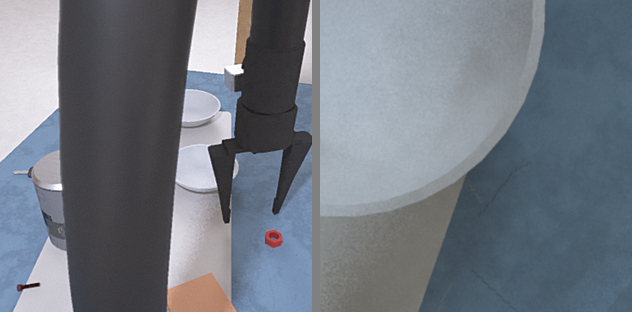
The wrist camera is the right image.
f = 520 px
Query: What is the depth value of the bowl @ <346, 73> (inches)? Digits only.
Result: 6.1
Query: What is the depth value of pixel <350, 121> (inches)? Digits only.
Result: 6.1
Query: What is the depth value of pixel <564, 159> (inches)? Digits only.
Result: 6.1
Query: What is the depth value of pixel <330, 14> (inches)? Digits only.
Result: 6.0
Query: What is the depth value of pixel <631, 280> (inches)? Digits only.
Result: 6.2
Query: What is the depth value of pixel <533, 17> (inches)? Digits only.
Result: 5.1
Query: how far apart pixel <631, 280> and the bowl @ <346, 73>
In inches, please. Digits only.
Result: 4.2
